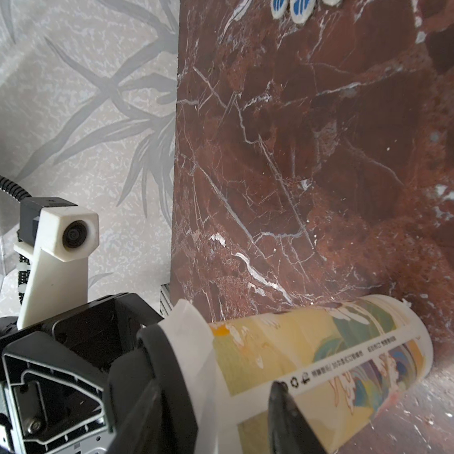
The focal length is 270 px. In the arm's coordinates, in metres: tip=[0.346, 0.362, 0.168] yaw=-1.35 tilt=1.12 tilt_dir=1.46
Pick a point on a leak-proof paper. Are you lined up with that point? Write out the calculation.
Leak-proof paper: pixel (191, 329)
Where the gripper would land if it went straight down: (445, 307)
Error right in the picture ≈ -0.022 m
Error up in the picture ≈ 0.011 m (measured in the arm's xy plane; from this camera angle, the point appears below the landing spot)
Picture right, in the arm's axes = (cos(yaw), sin(yaw)) = (cos(-1.35), sin(-1.35)) = (0.219, -0.976)
Picture up, in the arm's axes = (-sin(yaw), cos(yaw)) = (0.976, 0.219)
Move = error right × picture right + error up × picture up = -0.022 × (0.219, -0.976) + 0.011 × (0.976, 0.219) = (0.006, 0.024) m
Target = tip + move = (0.346, 0.362) + (0.006, 0.024) = (0.352, 0.386) m
Length of the move = √(0.006² + 0.024²) = 0.025 m
Lined up (within 0.02 m)? 0.025 ≥ 0.02, so no
